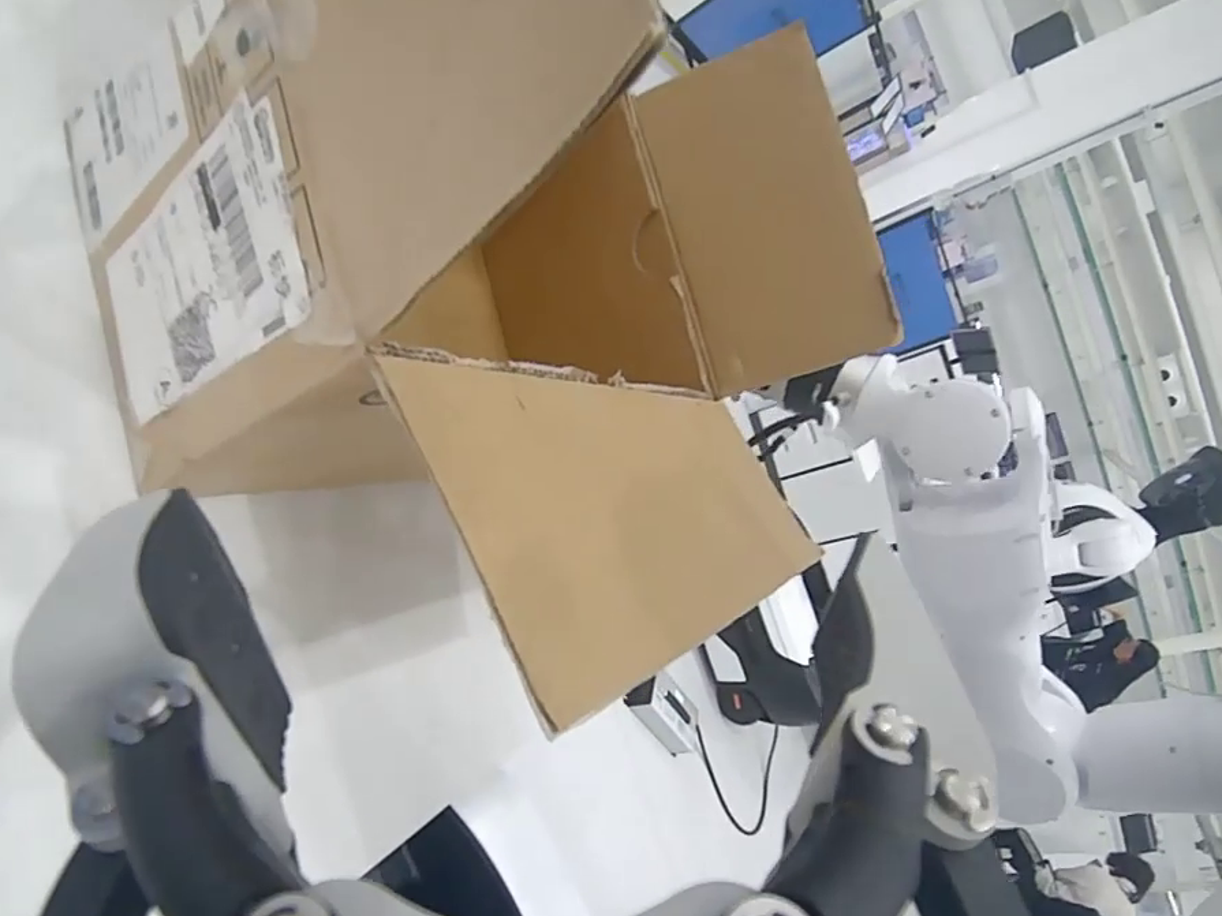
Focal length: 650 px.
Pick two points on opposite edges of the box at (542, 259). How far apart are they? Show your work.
Real size ≈ 42.2 cm
Edge pixels: (92, 259), (879, 259)
Size in pixels = 879 - 92 = 787 px
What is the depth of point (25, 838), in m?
0.22
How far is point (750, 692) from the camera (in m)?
2.01
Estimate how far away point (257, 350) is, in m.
0.22
